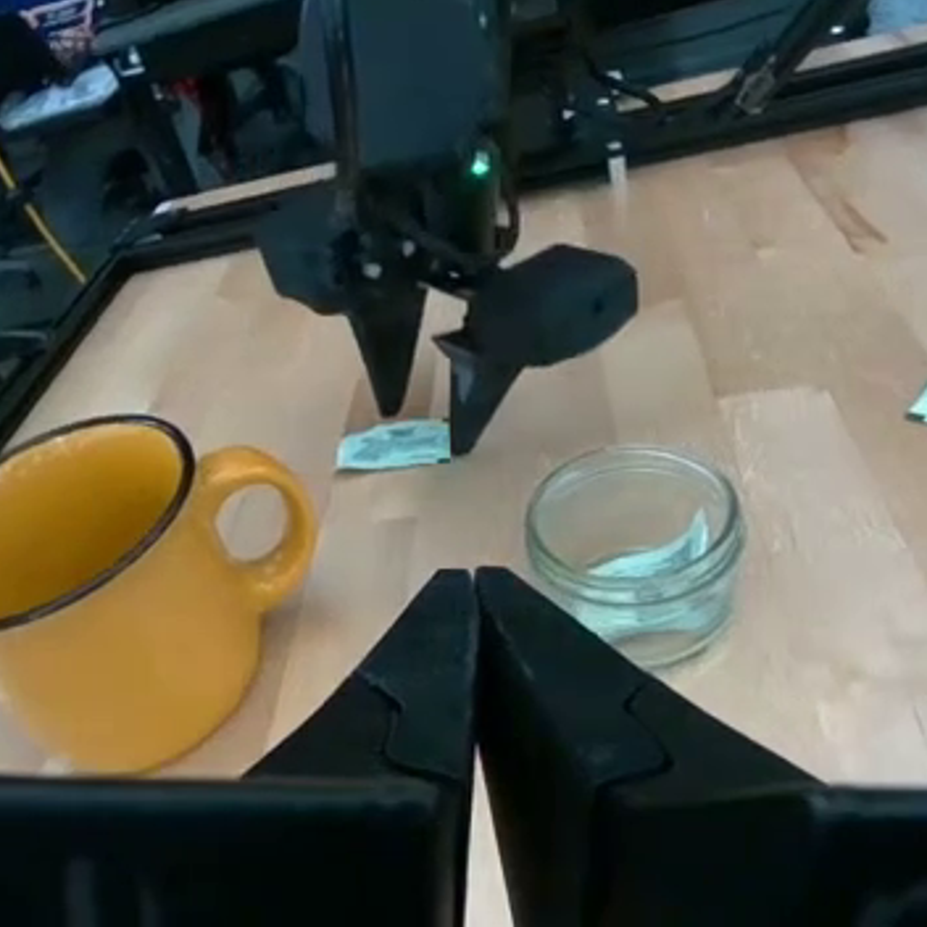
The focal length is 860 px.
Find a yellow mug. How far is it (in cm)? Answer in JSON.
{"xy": [53, 509], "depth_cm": 34.8}
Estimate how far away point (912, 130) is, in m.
0.582
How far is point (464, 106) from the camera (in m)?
0.276
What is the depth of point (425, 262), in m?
0.343
